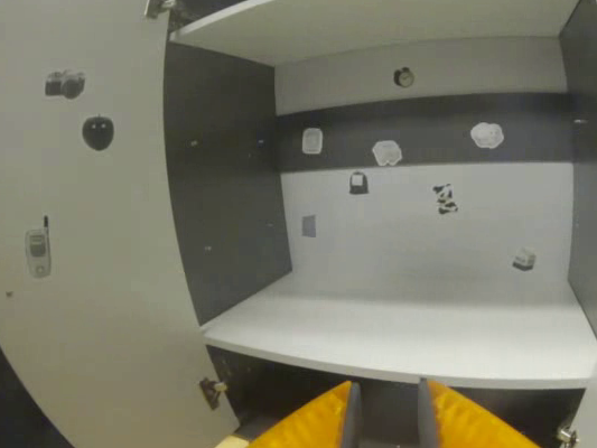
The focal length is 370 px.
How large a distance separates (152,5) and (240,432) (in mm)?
675

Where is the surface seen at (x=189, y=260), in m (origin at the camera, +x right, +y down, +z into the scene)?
(-0.144, 0.052, 0.452)

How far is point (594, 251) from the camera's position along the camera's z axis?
0.943 ft

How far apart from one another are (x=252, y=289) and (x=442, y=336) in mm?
314

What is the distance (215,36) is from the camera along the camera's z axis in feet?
1.346

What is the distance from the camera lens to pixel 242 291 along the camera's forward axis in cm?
53.7

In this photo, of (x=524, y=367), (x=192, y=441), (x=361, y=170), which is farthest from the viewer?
(x=361, y=170)

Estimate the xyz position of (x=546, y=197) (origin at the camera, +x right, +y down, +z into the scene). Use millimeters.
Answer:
(346, -47, 416)

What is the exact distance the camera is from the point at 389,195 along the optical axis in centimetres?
53.7

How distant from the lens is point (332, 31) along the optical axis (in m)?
0.423

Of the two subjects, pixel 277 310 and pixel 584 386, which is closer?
pixel 584 386

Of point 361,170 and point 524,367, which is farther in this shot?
point 361,170

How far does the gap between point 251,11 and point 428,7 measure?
20.1 centimetres

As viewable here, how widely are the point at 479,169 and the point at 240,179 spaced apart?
0.357 m

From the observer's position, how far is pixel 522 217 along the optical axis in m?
0.442

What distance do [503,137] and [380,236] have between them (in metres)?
0.261

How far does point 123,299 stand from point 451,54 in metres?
0.559

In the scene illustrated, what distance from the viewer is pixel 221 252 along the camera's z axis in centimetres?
50.4

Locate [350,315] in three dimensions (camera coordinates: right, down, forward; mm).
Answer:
(62, 130, 433)

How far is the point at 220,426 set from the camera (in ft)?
1.432

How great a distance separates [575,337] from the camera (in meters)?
0.266

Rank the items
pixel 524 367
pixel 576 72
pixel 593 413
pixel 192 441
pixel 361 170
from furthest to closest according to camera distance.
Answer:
pixel 361 170, pixel 192 441, pixel 576 72, pixel 524 367, pixel 593 413
